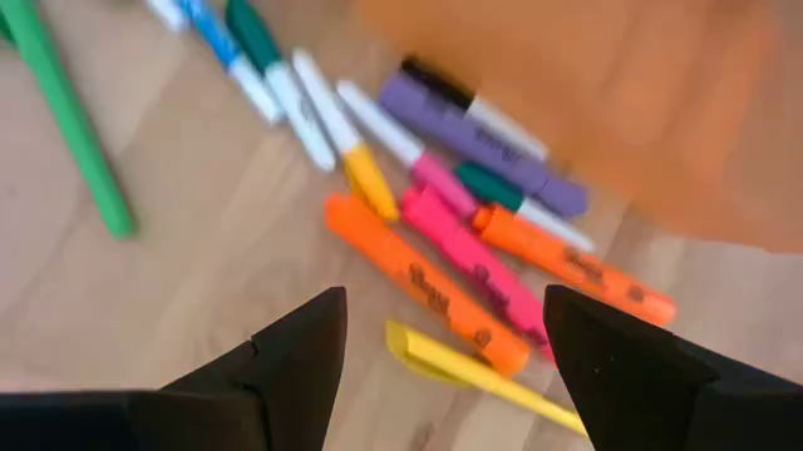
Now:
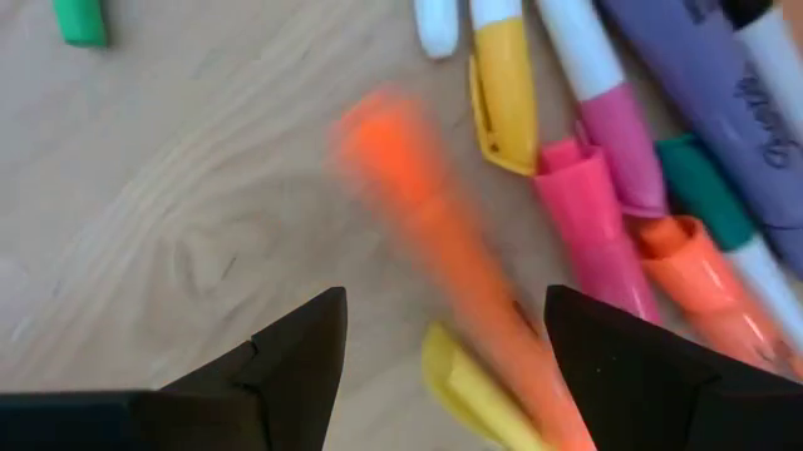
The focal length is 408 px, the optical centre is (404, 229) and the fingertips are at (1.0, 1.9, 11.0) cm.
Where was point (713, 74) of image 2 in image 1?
[462, 134]
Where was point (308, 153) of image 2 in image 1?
[275, 248]
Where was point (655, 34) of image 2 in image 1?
[429, 126]
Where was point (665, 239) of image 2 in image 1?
[482, 219]
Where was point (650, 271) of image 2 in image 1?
[485, 240]
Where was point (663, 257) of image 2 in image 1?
[485, 229]
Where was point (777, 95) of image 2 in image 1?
[495, 134]
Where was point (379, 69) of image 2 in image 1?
[301, 188]
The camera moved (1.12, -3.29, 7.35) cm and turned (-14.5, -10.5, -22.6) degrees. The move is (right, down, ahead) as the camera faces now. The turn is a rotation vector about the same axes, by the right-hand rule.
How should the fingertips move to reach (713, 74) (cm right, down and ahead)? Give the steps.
Same point in image 1: (462, 134)
Lens distortion: small
Without the rotation = (462, 134) rotated by (14.5, 10.5, 22.6) degrees = (609, 61)
Shift in x = 609 - 713 = -104 px
Pixels from centre = 609 - 404 = 205 px
Depth = (focal length × move right - pixels from centre × move ahead) / shift = (408 × 1.12 - 205 × 7.35) / (-104) = (456.96 - 1506.75) / (-104) = -1049.79 / (-104) = 10.1 cm
Right of the camera ≈ 7.8 cm
Down from the camera ≈ -3.9 cm
From the fingertips = (right, down, depth) - fingertips = (7.8, -3.9, 10.1) - (1.0, 1.9, 11.0) = (6.8, -5.8, -0.9) cm
Between the fingers? no
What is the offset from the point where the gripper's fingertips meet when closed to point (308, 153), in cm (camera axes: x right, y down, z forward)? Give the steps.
Same point in image 1: (275, 248)
Lens distortion: small
Without the rotation = (275, 248) rotated by (14.5, 10.5, 22.6) degrees = (372, 110)
Shift in x = 372 - 308 = 64 px
Pixels from centre = 372 - 404 = -32 px
Depth = (focal length × move right - pixels from centre × move ahead) / shift = (408 × 1.12 - (-32) × 7.35) / 64 = (456.96 - (-235.2)) / 64 = 692.16 / 64 = 10.8 cm
Right of the camera = (x - centre x) × depth / focal length = (308 - 404) × 10.8 / 408 = -2.5 cm
Down from the camera = (y - centre y) × depth / focal length = (153 - 229) × 10.8 / 408 = -2.0 cm
From the fingertips = (right, down, depth) - fingertips = (-2.5, -2.0, 10.8) - (1.0, 1.9, 11.0) = (-3.5, -3.9, -0.2) cm
Between the fingers? no
